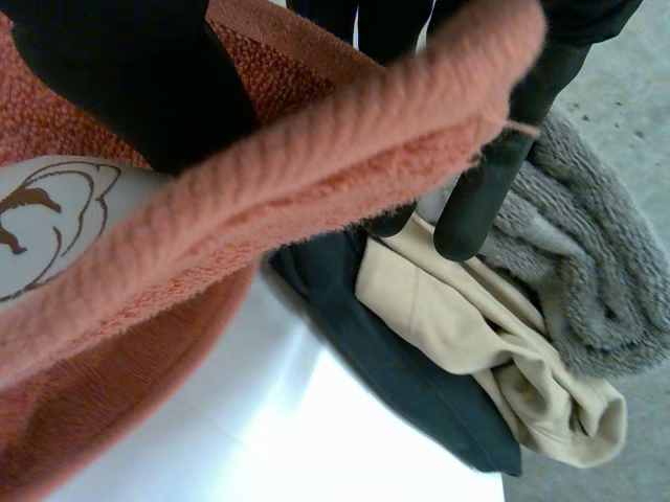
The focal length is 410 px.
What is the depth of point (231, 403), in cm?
18.9
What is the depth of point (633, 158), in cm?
57.5
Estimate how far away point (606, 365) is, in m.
0.224
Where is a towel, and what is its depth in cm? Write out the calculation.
Pixel: (571, 234)
Opposite edges: (537, 294), (640, 213)
Size in the image = √((640 − 537)² + (294 − 213)²) = 131 px
Actual size ≈ 7.1 cm
Depth = focal length × actual size / size in the image = 410 × 7.1 / 131 = 22.2 cm
